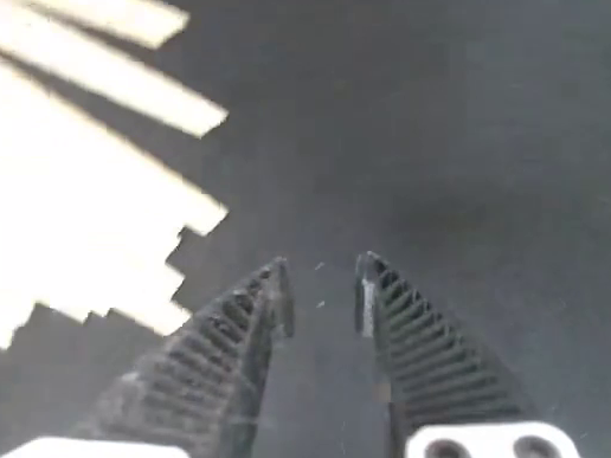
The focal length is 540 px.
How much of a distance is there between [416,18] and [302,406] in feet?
0.468

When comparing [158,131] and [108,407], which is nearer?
[108,407]

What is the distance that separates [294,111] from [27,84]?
3.31 inches

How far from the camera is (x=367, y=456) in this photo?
0.681ft

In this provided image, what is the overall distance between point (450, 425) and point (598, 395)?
15.7 cm

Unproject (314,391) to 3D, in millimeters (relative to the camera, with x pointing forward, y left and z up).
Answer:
(200, -3, -59)

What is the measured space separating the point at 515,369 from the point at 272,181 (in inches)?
4.61

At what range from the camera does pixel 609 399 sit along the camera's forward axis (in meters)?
0.209

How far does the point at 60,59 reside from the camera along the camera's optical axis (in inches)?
6.73

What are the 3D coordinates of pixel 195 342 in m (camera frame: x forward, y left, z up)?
(0.104, 0.021, -0.022)

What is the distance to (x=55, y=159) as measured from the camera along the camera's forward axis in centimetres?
17.7

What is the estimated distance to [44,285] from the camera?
0.185 meters

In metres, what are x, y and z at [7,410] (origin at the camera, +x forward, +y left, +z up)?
(0.193, 0.102, -0.062)

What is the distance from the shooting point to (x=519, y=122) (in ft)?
0.606

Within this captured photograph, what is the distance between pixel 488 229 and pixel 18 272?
162 mm

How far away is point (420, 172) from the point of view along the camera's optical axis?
0.613ft

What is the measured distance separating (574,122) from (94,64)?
0.163 m

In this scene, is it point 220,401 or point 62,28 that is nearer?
point 220,401

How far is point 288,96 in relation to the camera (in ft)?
0.585

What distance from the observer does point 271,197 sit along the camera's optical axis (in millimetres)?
185
